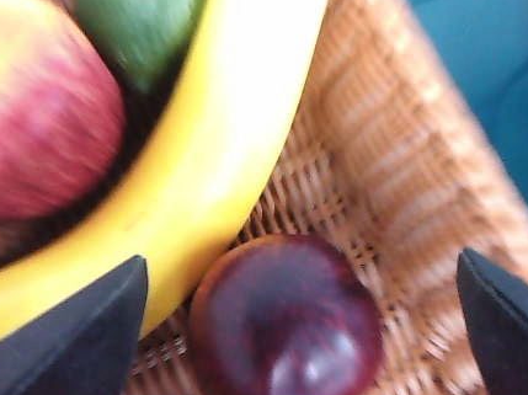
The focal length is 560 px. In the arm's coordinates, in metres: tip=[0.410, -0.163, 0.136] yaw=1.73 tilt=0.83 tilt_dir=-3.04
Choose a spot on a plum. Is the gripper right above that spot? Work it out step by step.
Plum: pixel (284, 330)
Where the gripper would land: (300, 299)
Error right in the image ≈ -0.004 m
Error up in the image ≈ -0.008 m
Image right, in the arm's axes = (cos(yaw), sin(yaw)) = (cos(1.73), sin(1.73)) = (-0.159, 0.987)
Image up, in the arm's axes = (-sin(yaw), cos(yaw)) = (-0.987, -0.159)
Move = error right * image right + error up * image up = -0.004 * (-0.159, 0.987) + (-0.008) * (-0.987, -0.159) = (0.009, -0.003) m
Target = tip + move = (0.410, -0.163) + (0.009, -0.003) = (0.419, -0.166) m
Length of the move = sqrt(0.009^2 + (-0.003)^2) = 0.009 m
Lined up (within 0.02 m)? 0.009 < 0.02, so yes
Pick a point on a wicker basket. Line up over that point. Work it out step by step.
Wicker basket: pixel (394, 158)
Where the gripper would land: (300, 299)
Error right in the image ≈ 0.036 m
Error up in the image ≈ 0.055 m
Image right, in the arm's axes = (cos(yaw), sin(yaw)) = (cos(1.73), sin(1.73)) = (-0.159, 0.987)
Image up, in the arm's axes = (-sin(yaw), cos(yaw)) = (-0.987, -0.159)
Move = error right * image right + error up * image up = 0.036 * (-0.159, 0.987) + 0.055 * (-0.987, -0.159) = (-0.060, 0.027) m
Target = tip + move = (0.410, -0.163) + (-0.060, 0.027) = (0.350, -0.136) m
Length of the move = sqrt((-0.060)^2 + 0.027^2) = 0.066 m
Lined up to begin with (within 0.02 m)? 0.066 >= 0.02, so no
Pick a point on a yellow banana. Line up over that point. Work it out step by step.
Yellow banana: pixel (222, 121)
Where the gripper would land: (300, 299)
Error right in the image ≈ -0.026 m
Error up in the image ≈ 0.059 m
Image right, in the arm's axes = (cos(yaw), sin(yaw)) = (cos(1.73), sin(1.73)) = (-0.159, 0.987)
Image up, in the arm's axes = (-sin(yaw), cos(yaw)) = (-0.987, -0.159)
Move = error right * image right + error up * image up = -0.026 * (-0.159, 0.987) + 0.059 * (-0.987, -0.159) = (-0.054, -0.035) m
Target = tip + move = (0.410, -0.163) + (-0.054, -0.035) = (0.356, -0.198) m
Length of the move = sqrt((-0.054)^2 + (-0.035)^2) = 0.064 m
Lined up to begin with (within 0.02 m)? 0.064 >= 0.02, so no
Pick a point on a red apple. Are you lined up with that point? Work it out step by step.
Red apple: pixel (8, 97)
Where the gripper would land: (300, 299)
Error right in the image ≈ -0.086 m
Error up in the image ≈ 0.053 m
Image right, in the arm's axes = (cos(yaw), sin(yaw)) = (cos(1.73), sin(1.73)) = (-0.159, 0.987)
Image up, in the arm's axes = (-sin(yaw), cos(yaw)) = (-0.987, -0.159)
Move = error right * image right + error up * image up = -0.086 * (-0.159, 0.987) + 0.053 * (-0.987, -0.159) = (-0.039, -0.093) m
Target = tip + move = (0.410, -0.163) + (-0.039, -0.093) = (0.371, -0.256) m
Length of the move = sqrt((-0.039)^2 + (-0.093)^2) = 0.101 m
Lined up (within 0.02 m)? 0.101 >= 0.02, so no
